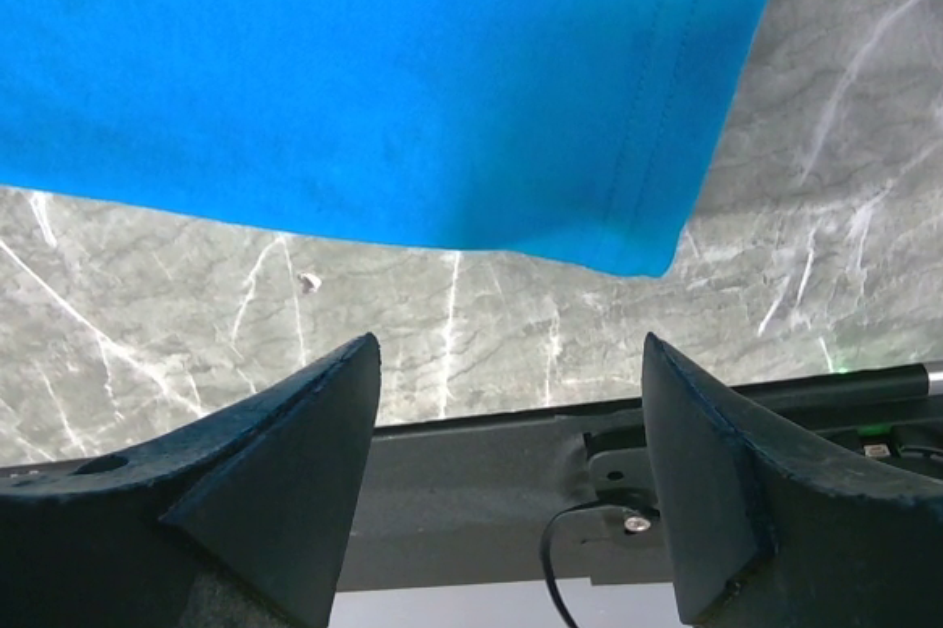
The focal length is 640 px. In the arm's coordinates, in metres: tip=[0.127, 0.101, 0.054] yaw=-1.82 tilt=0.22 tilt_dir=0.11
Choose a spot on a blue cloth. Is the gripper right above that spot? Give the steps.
Blue cloth: pixel (444, 67)
Going straight down, the gripper lands at: (525, 242)
Gap right in the picture ≈ -0.019 m
Gap up in the picture ≈ 0.051 m
Picture right, in the arm's axes = (cos(yaw), sin(yaw)) = (cos(-1.82), sin(-1.82)) = (-0.247, -0.969)
Picture up, in the arm's axes = (-sin(yaw), cos(yaw)) = (0.969, -0.247)
Move = gap right × picture right + gap up × picture up = -0.019 × (-0.247, -0.969) + 0.051 × (0.969, -0.247) = (0.054, 0.006) m
Target = tip + move = (0.127, 0.101) + (0.054, 0.006) = (0.181, 0.107) m
Length of the move = √(0.054² + 0.006²) = 0.054 m
Lined up (within 0.02 m)? 0.054 ≥ 0.02, so no
